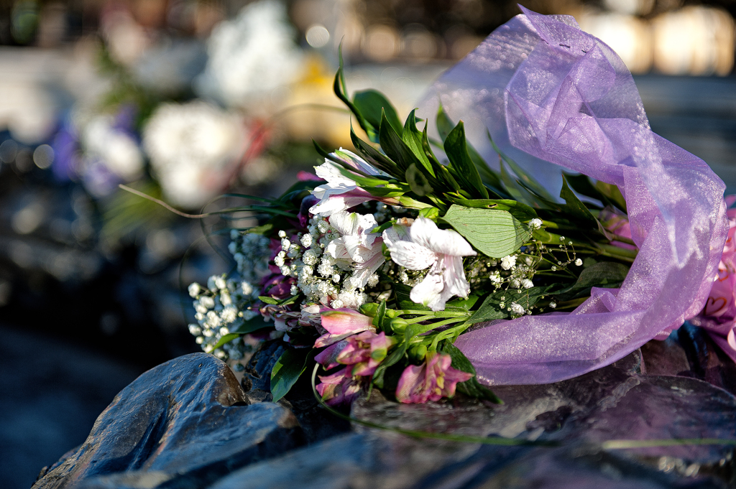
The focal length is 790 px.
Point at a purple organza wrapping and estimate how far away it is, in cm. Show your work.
Position in the image: (606, 146)
Edges: (535, 13), (630, 352)
Apparent size = √((630 - 535)² + (352 - 13)²) = 352 px
True size ≈ 23.3 cm
Distance = focal length × true size / apparent size = 790 × 23.3 / 352 = 52.3 cm
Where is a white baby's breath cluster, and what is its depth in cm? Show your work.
Position in the image: (323, 266)
Edges: (282, 231), (361, 304)
Apparent size = √((361 - 282)² + (304 - 231)²) = 108 px
True size ≈ 7.2 cm
Distance = focal length × true size / apparent size = 790 × 7.2 / 108 = 52.7 cm
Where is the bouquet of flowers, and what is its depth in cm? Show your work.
Position in the image: (476, 232)
Edges: (192, 331), (697, 158)
Apparent size = √((697 - 192)² + (331 - 158)²) = 534 px
True size ≈ 35.8 cm
Distance = focal length × true size / apparent size = 790 × 35.8 / 534 = 53.0 cm
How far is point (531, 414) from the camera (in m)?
0.48
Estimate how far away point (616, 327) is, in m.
0.51
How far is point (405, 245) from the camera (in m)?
0.48
